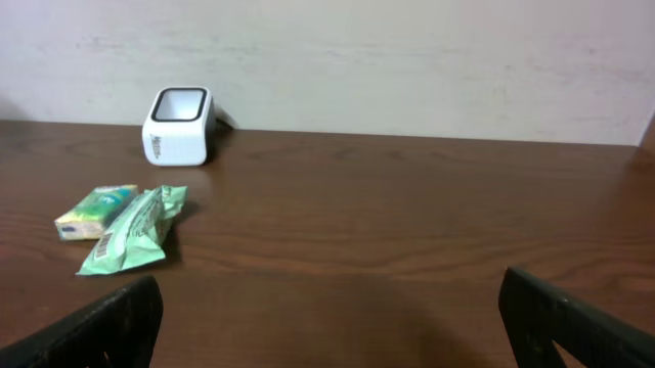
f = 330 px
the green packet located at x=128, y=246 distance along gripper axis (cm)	17.4
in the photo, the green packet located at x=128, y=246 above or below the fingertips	above
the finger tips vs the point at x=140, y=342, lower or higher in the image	higher
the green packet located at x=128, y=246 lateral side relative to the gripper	left
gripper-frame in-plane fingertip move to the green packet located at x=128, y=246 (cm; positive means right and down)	[-17.8, 10.5]
